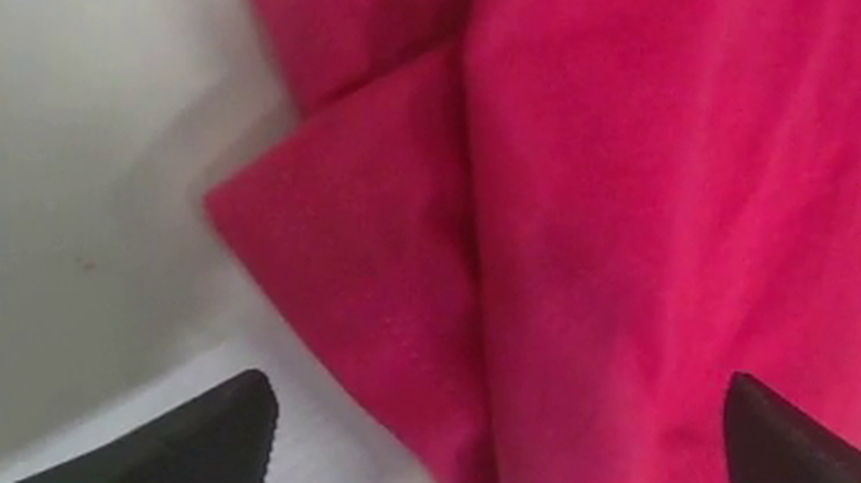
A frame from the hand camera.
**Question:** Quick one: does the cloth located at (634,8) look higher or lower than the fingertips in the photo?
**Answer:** higher

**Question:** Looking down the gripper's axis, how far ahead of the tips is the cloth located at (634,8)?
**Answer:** about 6.1 centimeters

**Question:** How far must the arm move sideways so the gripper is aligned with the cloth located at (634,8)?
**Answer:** right 2.5 centimeters

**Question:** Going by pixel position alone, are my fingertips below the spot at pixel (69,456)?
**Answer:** no

